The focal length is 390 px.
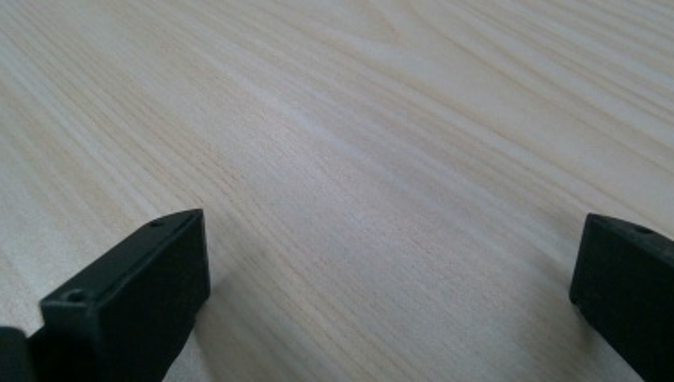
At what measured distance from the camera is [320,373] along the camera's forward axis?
0.292ft

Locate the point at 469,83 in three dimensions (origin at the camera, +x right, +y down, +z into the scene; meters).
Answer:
(0.045, -0.036, 0.129)

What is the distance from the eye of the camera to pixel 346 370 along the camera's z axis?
8.9cm

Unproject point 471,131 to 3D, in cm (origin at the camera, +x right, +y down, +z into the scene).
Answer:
(4.2, -1.9, 12.0)

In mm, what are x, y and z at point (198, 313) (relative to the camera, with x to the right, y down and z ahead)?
(-34, 30, 96)

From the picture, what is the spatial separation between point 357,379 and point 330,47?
107 millimetres

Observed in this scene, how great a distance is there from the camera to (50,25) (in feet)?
0.494

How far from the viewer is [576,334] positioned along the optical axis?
9.1cm

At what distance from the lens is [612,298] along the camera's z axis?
7.2 cm

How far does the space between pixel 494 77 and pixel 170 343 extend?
4.82 inches

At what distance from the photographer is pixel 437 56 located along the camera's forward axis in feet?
0.445

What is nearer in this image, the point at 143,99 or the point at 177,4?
the point at 143,99

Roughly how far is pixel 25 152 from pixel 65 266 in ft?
0.145

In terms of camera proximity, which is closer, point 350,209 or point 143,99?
point 350,209

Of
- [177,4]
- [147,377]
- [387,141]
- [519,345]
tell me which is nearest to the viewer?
[147,377]

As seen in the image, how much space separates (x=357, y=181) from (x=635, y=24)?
0.124 m

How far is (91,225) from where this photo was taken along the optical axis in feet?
0.359

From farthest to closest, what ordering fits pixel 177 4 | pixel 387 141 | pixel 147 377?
pixel 177 4 > pixel 387 141 > pixel 147 377

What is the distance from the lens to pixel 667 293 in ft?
0.200

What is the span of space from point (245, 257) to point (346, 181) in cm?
3.5

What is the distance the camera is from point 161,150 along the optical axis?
0.395 feet

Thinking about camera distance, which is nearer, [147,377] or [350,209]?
[147,377]
